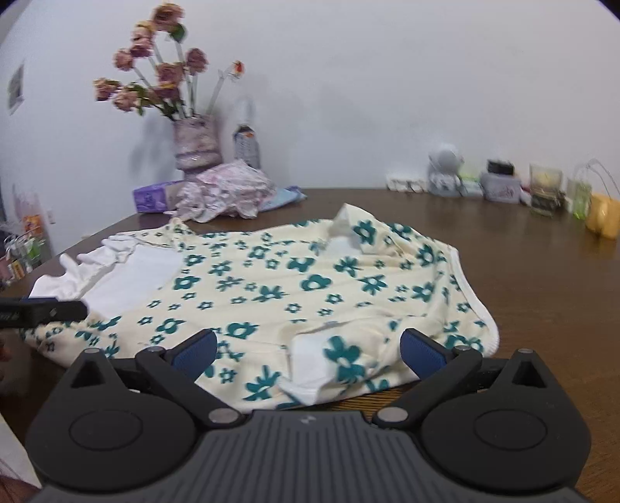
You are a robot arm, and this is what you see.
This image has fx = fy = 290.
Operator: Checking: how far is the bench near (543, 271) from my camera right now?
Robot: 10.9 inches
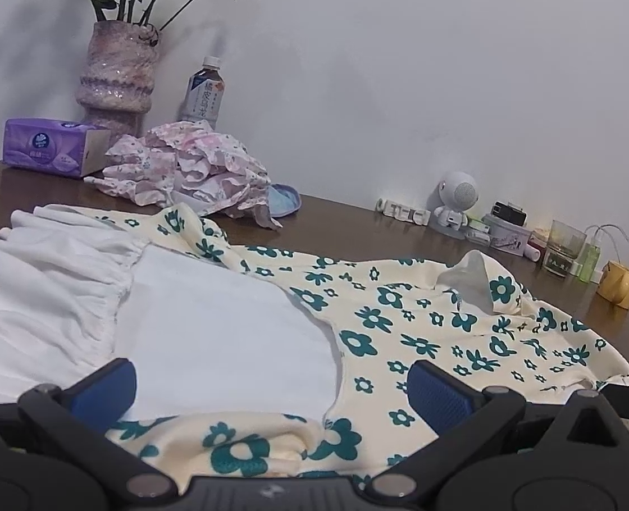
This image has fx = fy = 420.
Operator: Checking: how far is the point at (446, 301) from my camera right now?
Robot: 15.4 inches
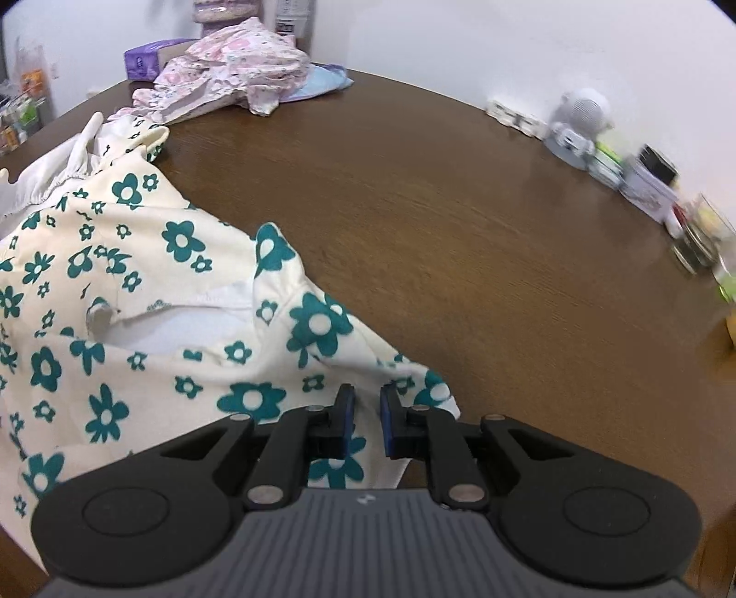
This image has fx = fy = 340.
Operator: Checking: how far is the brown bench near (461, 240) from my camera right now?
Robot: 10.4 inches
